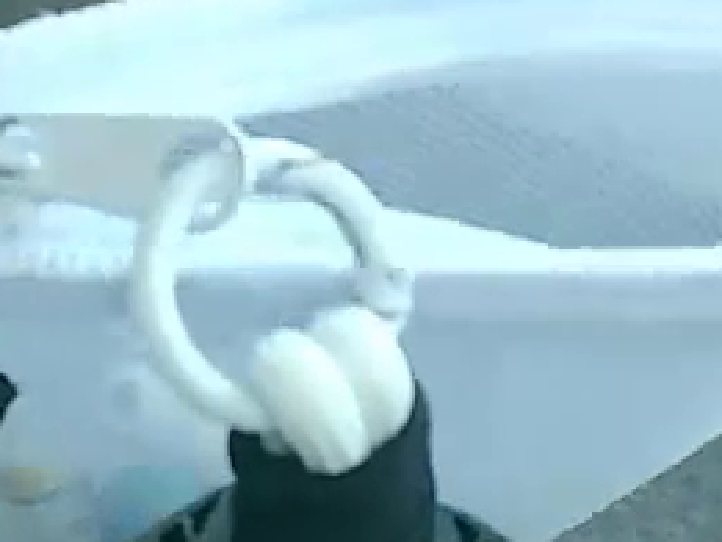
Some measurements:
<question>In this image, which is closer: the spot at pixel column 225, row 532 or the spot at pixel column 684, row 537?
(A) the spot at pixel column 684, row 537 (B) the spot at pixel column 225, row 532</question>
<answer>(B)</answer>
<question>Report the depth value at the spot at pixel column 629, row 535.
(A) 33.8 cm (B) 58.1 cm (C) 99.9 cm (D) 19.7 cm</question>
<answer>(A)</answer>
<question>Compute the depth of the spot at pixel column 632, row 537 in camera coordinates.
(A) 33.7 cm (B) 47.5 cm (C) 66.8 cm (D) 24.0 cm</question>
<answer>(A)</answer>
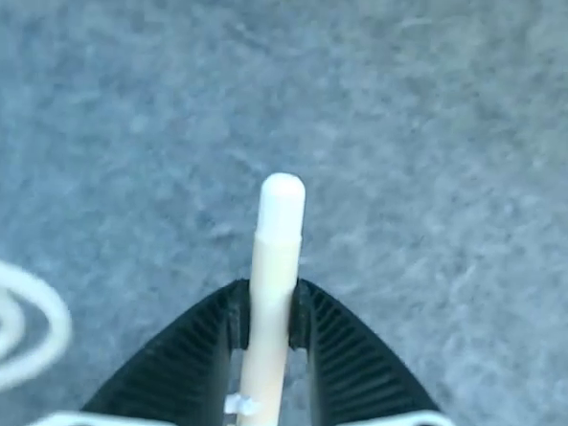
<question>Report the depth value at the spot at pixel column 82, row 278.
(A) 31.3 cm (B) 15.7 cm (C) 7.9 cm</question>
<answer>(B)</answer>
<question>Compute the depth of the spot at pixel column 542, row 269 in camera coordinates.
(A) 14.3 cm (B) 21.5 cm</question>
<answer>(A)</answer>
